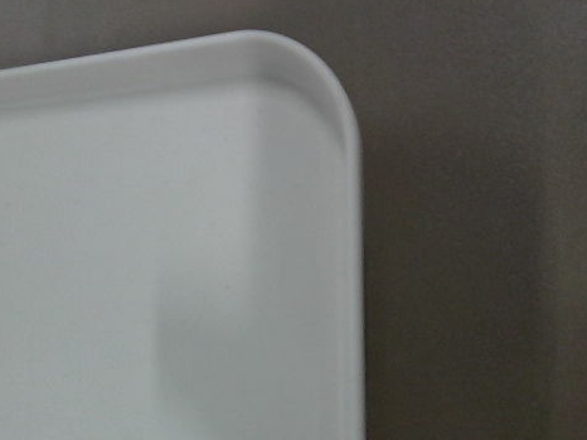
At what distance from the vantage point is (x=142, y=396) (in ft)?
0.665

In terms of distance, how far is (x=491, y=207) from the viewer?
16.3 cm

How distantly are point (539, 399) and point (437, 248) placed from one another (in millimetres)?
48

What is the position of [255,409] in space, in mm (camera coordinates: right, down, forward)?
(-12, 60, 187)

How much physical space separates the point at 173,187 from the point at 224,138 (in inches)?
1.01

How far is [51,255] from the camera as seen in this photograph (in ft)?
0.729

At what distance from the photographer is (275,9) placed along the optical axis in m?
0.196

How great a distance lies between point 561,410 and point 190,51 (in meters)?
0.158

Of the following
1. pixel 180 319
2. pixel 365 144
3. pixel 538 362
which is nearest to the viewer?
pixel 538 362

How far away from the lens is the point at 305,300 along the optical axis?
183mm

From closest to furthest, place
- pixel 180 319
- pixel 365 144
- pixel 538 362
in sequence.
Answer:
pixel 538 362 → pixel 365 144 → pixel 180 319

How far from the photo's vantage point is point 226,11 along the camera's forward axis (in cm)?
20.4

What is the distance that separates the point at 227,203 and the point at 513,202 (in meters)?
0.091

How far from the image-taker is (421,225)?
170 mm

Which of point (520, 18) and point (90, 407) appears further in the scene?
point (90, 407)

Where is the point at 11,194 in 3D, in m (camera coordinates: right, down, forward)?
(-0.110, -0.010, 0.231)

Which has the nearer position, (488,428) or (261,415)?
(488,428)

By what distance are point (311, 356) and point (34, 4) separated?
0.606ft

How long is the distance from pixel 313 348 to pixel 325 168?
56 millimetres

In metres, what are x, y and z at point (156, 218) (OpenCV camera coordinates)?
(-0.048, 0.000, 0.206)

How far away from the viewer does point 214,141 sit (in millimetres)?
200

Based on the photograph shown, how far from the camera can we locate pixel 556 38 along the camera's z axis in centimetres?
15.9

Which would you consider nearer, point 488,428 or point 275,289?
point 488,428
